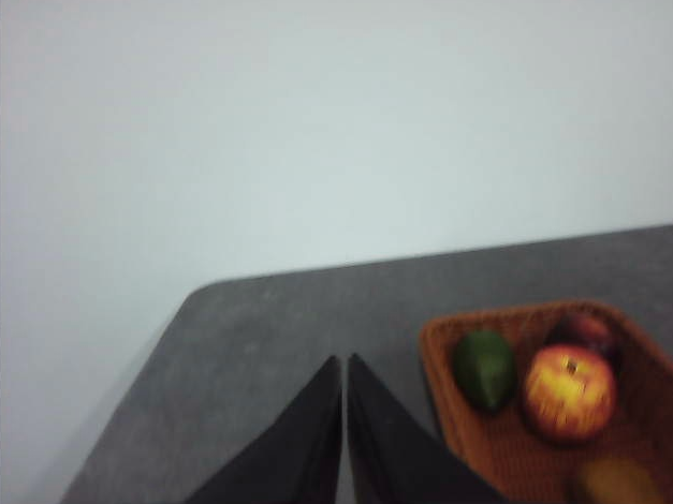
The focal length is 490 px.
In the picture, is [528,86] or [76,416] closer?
[528,86]

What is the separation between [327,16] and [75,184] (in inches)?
16.93

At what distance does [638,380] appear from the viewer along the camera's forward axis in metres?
0.412

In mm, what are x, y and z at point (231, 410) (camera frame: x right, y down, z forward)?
(-109, 164, 509)

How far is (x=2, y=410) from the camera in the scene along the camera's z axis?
872 millimetres

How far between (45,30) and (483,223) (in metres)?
0.663

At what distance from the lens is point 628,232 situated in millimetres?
763

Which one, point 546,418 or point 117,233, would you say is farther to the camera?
point 117,233

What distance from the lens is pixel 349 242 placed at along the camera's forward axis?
770 mm

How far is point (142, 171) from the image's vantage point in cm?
71.2

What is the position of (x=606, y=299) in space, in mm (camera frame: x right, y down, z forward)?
(332, 59, 596)

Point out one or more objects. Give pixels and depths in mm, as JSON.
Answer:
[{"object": "green fruit", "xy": [486, 368], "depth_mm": 423}]

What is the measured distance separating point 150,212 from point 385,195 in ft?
1.164

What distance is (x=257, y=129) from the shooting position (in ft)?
2.269

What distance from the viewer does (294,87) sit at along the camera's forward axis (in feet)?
2.197

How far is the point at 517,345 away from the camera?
1.579ft

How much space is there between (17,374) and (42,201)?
328 mm
